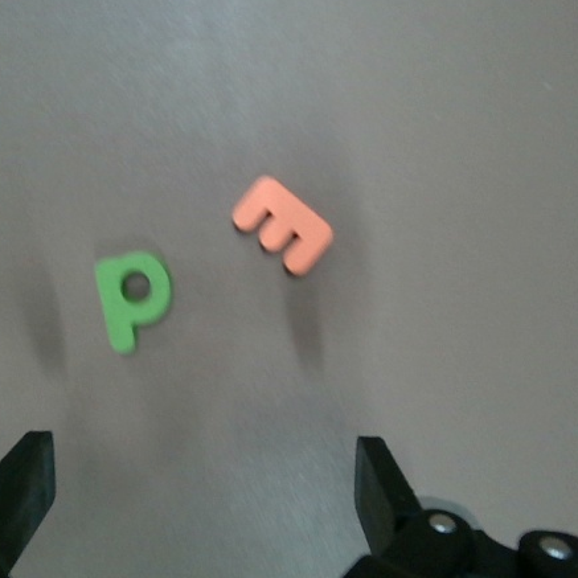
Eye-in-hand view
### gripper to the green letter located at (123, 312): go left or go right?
left

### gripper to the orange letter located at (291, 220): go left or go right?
right

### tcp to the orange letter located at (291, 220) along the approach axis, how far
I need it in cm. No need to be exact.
2 cm

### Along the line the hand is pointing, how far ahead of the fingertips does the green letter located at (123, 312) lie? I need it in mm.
15 mm

